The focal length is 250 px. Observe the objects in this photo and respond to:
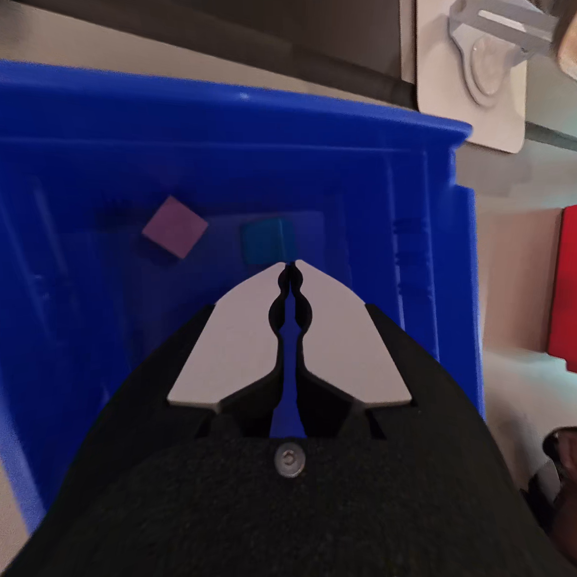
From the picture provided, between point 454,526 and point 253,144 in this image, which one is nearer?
point 454,526

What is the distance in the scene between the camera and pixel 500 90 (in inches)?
12.15

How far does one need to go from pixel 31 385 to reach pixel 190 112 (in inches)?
3.79

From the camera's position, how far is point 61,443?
8.7 centimetres

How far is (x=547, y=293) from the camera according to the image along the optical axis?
431 mm

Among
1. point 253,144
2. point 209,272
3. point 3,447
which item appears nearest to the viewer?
point 3,447

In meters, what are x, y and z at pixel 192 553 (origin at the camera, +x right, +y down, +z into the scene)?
(-0.014, 0.040, 0.040)

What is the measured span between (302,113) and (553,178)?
552 mm

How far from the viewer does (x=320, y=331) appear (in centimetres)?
8.3

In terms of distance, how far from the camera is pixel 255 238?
17.7cm

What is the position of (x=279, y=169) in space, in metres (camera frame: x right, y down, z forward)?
(-0.004, -0.068, 0.143)

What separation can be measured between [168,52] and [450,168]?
189 mm

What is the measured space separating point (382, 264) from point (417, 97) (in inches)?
7.57

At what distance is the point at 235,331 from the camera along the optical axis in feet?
0.276

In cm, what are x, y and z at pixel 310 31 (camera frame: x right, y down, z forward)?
(1.8, -20.8, 19.9)

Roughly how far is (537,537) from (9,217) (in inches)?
5.82

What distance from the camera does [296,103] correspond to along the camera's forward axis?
0.090 metres

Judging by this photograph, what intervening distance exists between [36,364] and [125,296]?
0.082m

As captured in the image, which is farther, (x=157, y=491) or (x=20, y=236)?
(x=20, y=236)

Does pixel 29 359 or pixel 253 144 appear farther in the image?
pixel 253 144

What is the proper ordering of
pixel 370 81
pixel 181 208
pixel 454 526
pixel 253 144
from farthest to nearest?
pixel 370 81, pixel 181 208, pixel 253 144, pixel 454 526

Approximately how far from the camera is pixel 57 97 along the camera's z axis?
6.6cm

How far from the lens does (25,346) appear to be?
7.7cm
